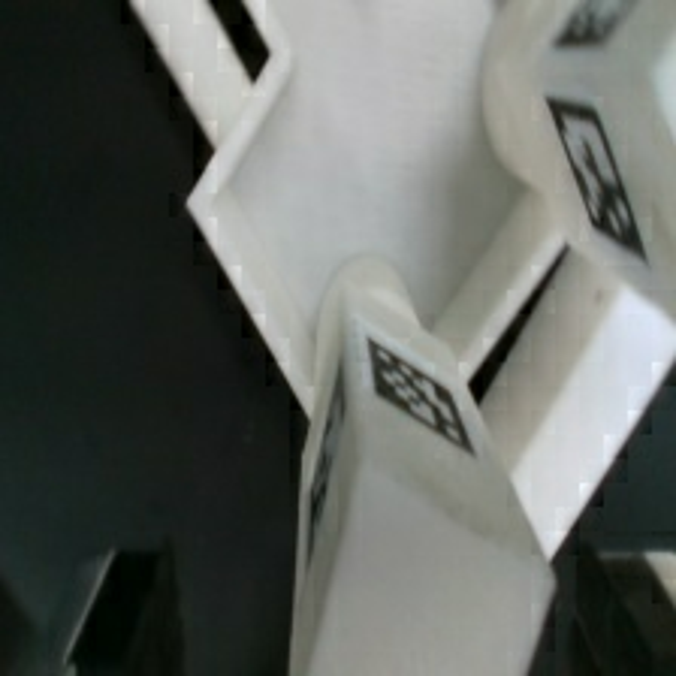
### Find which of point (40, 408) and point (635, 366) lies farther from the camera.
point (40, 408)

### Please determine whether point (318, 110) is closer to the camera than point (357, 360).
nope

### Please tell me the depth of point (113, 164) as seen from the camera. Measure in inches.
5.7 in

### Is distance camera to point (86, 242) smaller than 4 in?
nope

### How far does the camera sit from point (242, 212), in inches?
5.8 in

